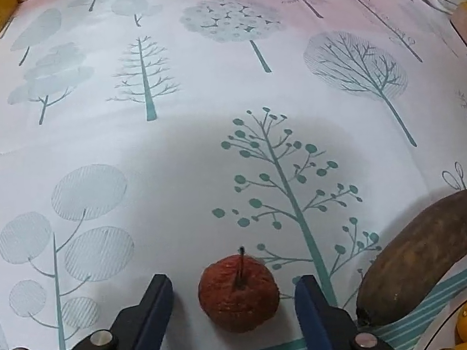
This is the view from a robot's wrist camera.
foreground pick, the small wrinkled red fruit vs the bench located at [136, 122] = the small wrinkled red fruit
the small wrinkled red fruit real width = 2.9 centimeters
